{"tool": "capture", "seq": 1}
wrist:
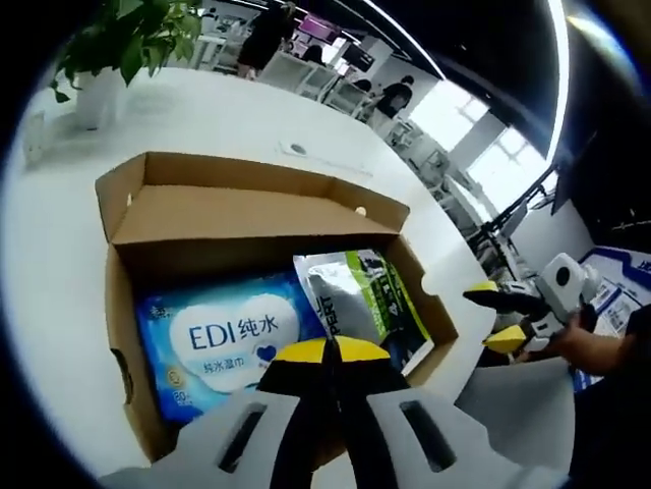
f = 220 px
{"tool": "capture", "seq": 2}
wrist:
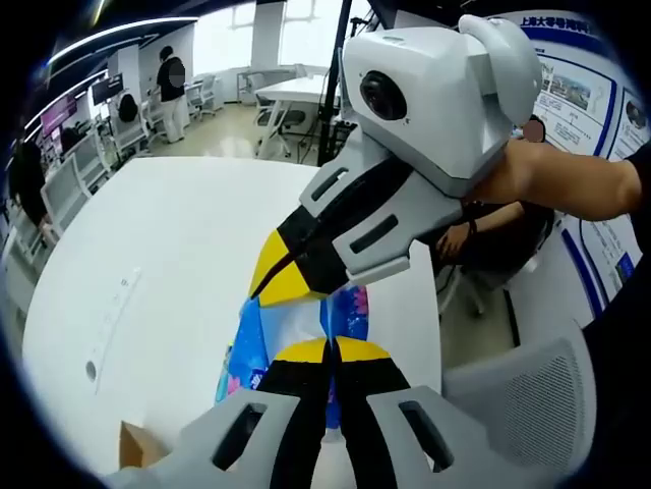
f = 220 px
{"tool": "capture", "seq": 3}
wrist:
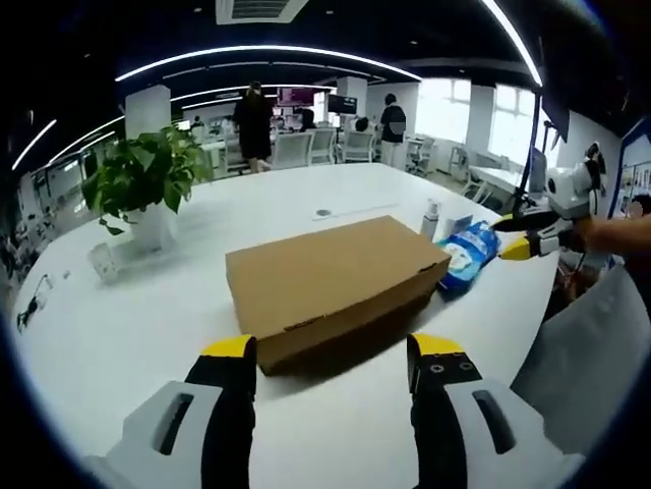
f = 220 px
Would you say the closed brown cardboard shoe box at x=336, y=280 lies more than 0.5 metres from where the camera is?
no
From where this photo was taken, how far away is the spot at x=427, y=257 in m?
0.283 metres
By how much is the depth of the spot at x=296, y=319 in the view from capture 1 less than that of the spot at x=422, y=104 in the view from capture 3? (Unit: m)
4.436 metres
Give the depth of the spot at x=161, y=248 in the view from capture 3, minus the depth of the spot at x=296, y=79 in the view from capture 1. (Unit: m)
-1.189 metres
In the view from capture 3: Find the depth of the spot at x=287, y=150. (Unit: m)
2.017 metres
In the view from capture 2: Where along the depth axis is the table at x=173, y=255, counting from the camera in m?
0.336 metres
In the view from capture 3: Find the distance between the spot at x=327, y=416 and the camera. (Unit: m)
0.181 metres
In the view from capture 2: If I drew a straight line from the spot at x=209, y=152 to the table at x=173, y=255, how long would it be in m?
2.491 metres
